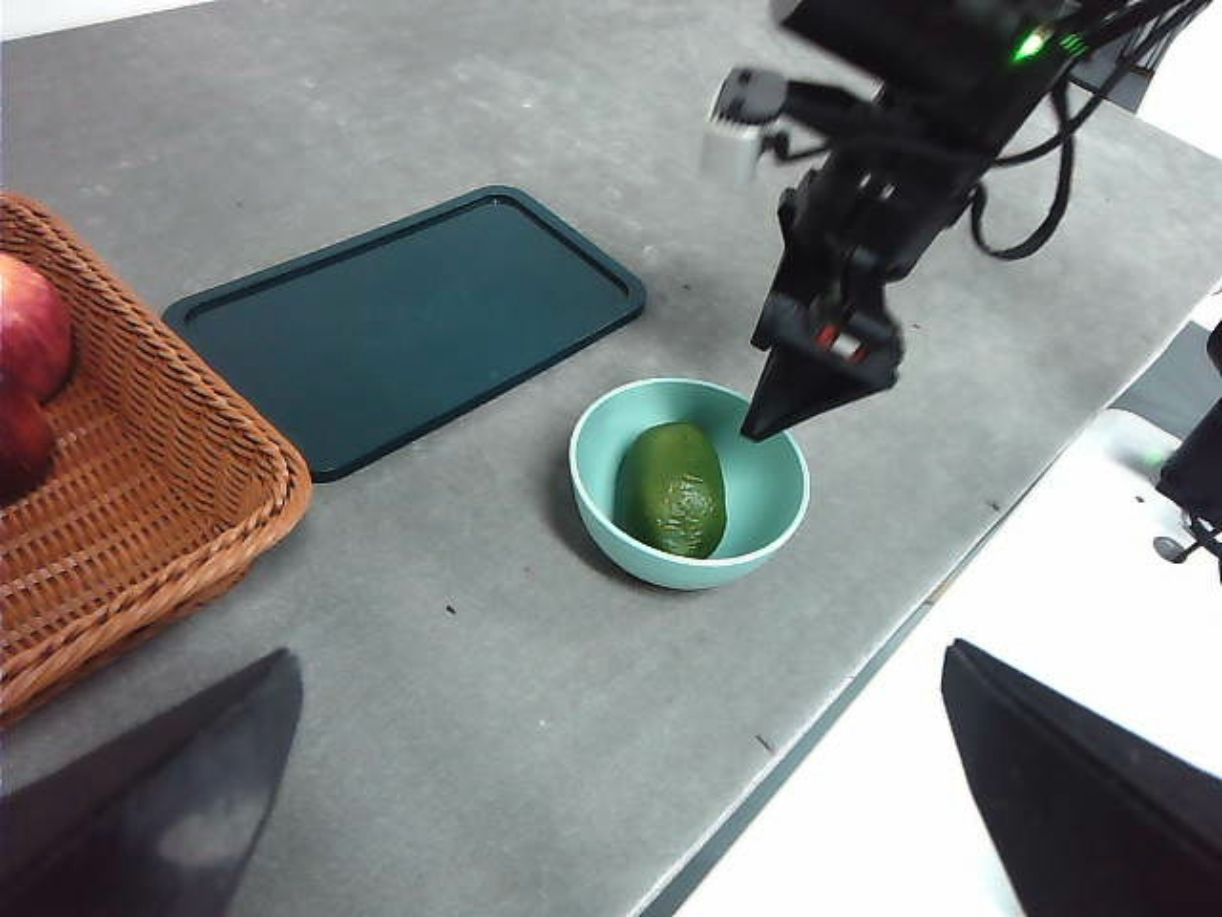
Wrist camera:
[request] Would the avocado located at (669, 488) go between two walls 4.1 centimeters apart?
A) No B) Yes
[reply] A)
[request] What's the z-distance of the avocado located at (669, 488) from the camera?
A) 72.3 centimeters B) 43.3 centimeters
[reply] B)
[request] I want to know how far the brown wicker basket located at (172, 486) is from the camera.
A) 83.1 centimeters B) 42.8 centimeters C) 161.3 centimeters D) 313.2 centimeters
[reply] B)
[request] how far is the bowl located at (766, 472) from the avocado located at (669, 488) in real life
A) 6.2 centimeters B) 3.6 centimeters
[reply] A)
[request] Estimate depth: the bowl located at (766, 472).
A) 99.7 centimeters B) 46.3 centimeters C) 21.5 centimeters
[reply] B)
